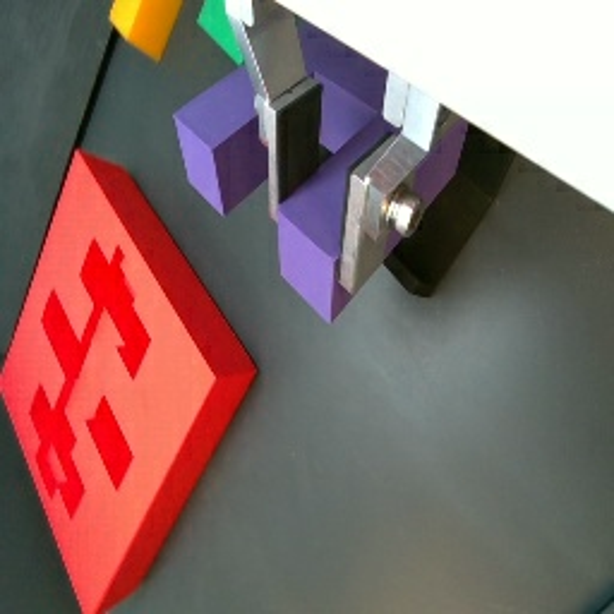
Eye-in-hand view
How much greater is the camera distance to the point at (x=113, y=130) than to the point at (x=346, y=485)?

0.140 m

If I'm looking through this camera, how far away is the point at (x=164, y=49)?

0.370 m

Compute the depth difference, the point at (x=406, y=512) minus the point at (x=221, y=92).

0.052 m

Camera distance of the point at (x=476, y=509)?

0.227 m

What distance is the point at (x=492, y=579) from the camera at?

0.221 m

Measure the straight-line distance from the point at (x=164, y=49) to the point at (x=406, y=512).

0.380 m

